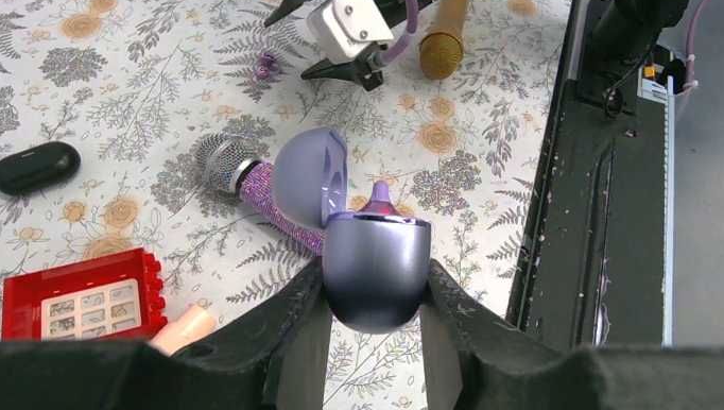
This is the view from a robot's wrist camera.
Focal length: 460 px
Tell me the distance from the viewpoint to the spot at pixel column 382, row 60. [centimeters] 39.5
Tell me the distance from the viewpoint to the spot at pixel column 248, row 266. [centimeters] 39.5
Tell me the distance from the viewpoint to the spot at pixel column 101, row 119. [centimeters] 45.8
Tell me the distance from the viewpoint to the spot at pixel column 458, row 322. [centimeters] 9.0
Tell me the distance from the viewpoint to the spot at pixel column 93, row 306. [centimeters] 36.5
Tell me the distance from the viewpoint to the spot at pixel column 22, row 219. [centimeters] 40.1
